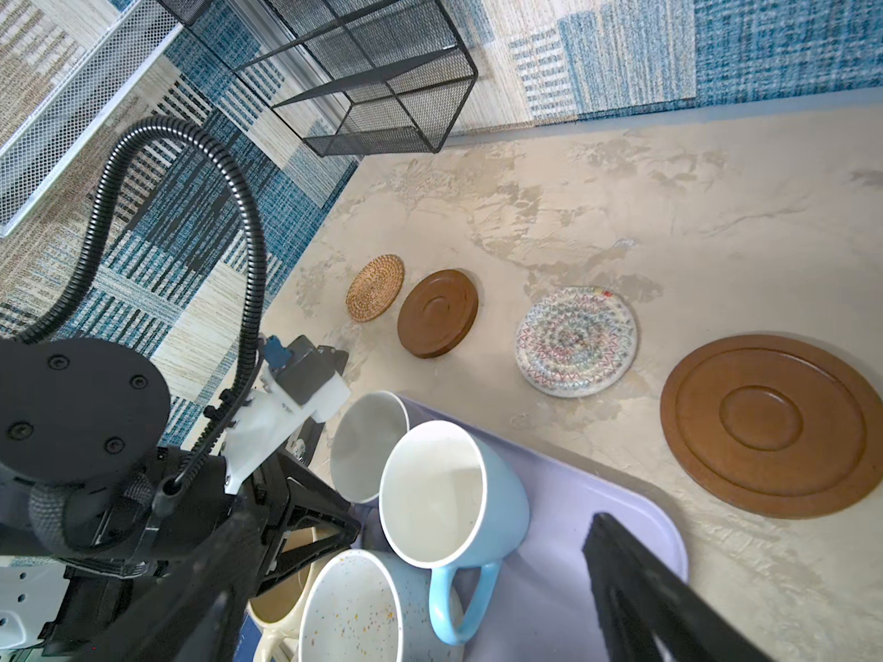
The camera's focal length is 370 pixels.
how far till the fingertips are even with the whitish lacy coaster seen at 575,341
Report lengths in cm. -> about 23 centimeters
how far till the fingertips are even with the dark brown coaster seen at 436,313
Report lengths in cm. -> about 35 centimeters
What's the sideways correction so the jaws line up with the whitish lacy coaster seen at 575,341? Report lengths in cm. -> right: 14 centimeters
